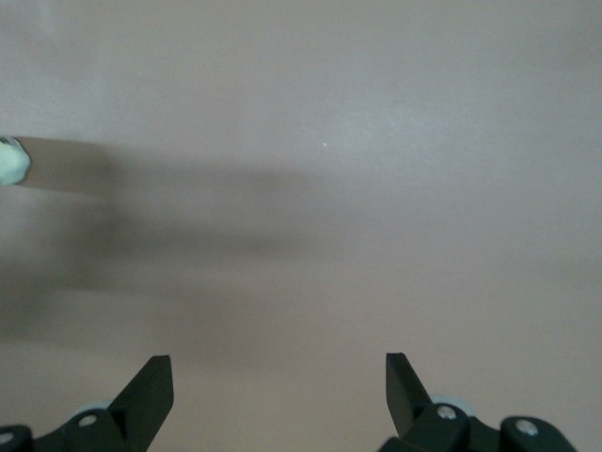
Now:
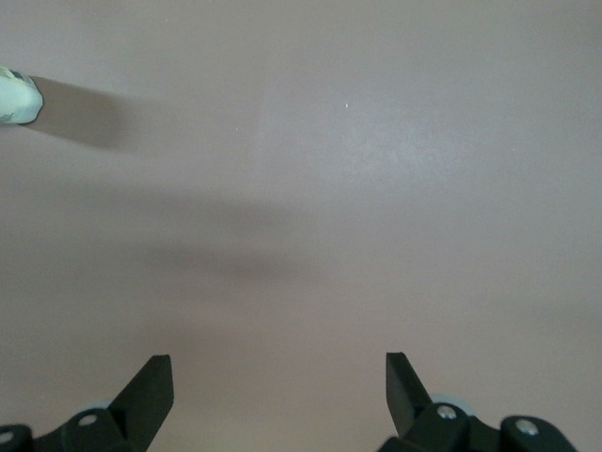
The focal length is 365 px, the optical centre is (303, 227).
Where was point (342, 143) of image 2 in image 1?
[323, 179]
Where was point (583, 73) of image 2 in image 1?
[562, 92]
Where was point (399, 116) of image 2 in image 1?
[378, 148]
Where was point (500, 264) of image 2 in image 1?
[488, 284]
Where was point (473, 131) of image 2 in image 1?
[453, 158]
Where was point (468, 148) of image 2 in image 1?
[450, 175]
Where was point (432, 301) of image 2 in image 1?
[422, 324]
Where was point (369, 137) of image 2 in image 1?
[349, 172]
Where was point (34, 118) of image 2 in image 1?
[23, 177]
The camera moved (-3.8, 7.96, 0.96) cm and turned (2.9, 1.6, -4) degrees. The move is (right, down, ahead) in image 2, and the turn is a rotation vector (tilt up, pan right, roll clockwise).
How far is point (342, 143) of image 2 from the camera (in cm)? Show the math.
Match in image 1: (323, 179)
Lens distortion: small
Without the rotation = (323, 179) rotated by (-2.9, -1.6, 4) degrees = (315, 199)
Shift in y = 199 - 143 = 56 px
Pixels from centre = 199 - 227 = -28 px
Depth = (focal length × move down - pixels from centre × move ahead) / shift = (365 × 7.96 - (-28) × 0.96) / 56 = (2905.4 - (-26.88)) / 56 = 2932.28 / 56 = 52.4 cm
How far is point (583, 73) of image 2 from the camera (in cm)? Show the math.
Match in image 1: (562, 92)
Lens distortion: small
Without the rotation = (562, 92) rotated by (-2.9, -1.6, 4) degrees = (551, 132)
Shift in y = 132 - 73 = 59 px
Pixels from centre = 132 - 227 = -95 px
Depth = (focal length × move down - pixels from centre × move ahead) / shift = (365 × 7.96 - (-95) × 0.96) / 59 = (2905.4 - (-91.2)) / 59 = 2996.6 / 59 = 50.8 cm
